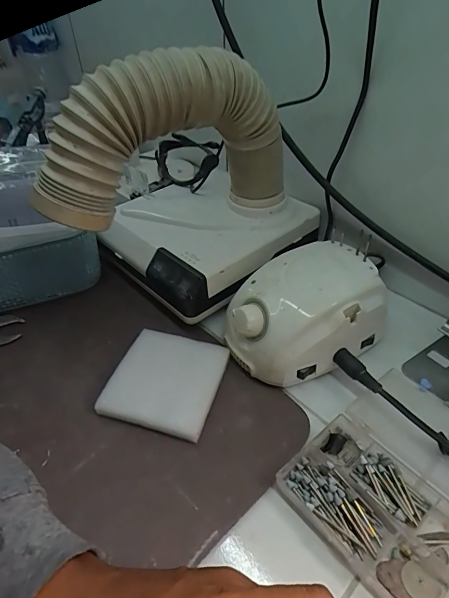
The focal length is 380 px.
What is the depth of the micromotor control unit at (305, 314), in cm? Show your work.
Opposite edges: (230, 353), (378, 273)
Actual size ~ 15.9 cm
Size in the image = sqrt((378 - 230)**2 + (353 - 273)**2) = 168 px
Depth = focal length * actual size / size in the image = 380 * 15.9 / 168 = 36.0 cm
